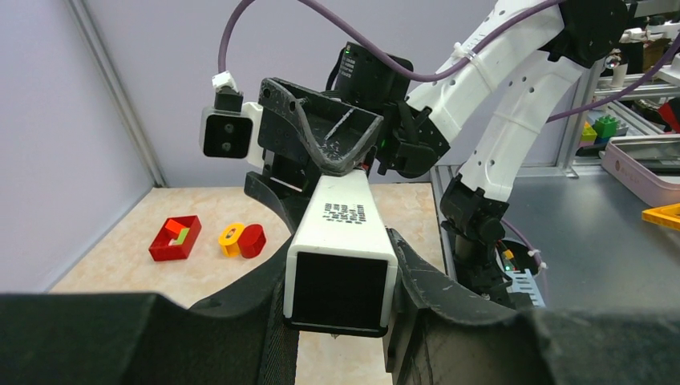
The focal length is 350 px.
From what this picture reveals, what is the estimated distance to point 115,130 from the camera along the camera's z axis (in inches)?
32.27

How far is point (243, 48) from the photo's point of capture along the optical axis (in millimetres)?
734

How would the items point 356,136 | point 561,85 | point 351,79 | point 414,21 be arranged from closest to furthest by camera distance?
point 356,136
point 351,79
point 561,85
point 414,21

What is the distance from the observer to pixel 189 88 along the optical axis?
800 millimetres

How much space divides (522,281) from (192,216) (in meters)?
0.624

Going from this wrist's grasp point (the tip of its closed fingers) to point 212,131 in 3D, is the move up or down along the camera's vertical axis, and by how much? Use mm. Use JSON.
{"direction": "up", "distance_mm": 73}

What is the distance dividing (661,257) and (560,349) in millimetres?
708

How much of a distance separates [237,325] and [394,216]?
664 mm

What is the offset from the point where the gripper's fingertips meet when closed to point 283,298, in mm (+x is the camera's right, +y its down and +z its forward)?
(-18, 11, -51)

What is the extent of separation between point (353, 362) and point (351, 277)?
1.384 feet

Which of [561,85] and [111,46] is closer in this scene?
[561,85]

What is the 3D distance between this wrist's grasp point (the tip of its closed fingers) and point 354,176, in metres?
0.054

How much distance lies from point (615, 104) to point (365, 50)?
1.089 meters

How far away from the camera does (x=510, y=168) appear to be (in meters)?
0.462

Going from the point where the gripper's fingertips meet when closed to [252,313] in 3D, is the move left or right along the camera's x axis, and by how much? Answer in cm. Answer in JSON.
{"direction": "left", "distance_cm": 1.8}

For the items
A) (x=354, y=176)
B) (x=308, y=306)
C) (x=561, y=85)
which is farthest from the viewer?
(x=561, y=85)

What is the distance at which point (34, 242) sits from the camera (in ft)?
2.062

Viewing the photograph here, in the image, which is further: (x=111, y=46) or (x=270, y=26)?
(x=111, y=46)

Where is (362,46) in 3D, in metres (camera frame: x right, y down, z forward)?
(0.015, -0.137, 0.323)

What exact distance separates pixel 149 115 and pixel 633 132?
122.7cm

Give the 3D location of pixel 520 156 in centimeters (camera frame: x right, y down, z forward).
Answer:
(23.3, -4.8, 45.9)

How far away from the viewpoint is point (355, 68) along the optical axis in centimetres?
32.8

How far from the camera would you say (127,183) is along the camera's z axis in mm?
850

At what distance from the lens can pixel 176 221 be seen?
2.341ft

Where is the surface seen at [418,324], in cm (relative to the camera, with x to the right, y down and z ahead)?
(1.8, 3.2, 8.3)

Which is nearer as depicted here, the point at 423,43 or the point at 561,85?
the point at 561,85

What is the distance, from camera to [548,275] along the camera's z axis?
54.3cm
